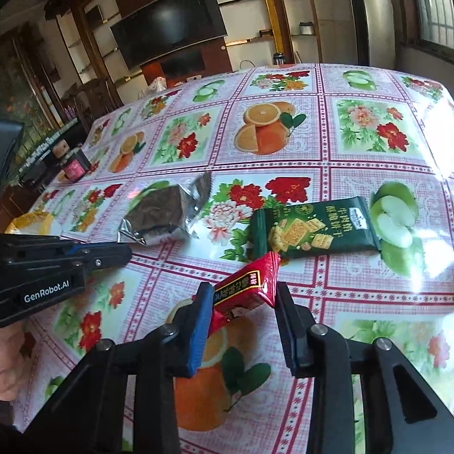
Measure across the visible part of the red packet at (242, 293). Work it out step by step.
Physical size ≈ 2.2 cm
Edges: (231, 274), (252, 309)
Size in the image = √((252 − 231)² + (309 − 274)²) = 41 px
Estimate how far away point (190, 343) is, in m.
0.071
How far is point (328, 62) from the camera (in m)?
1.398
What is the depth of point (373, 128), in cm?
18.5
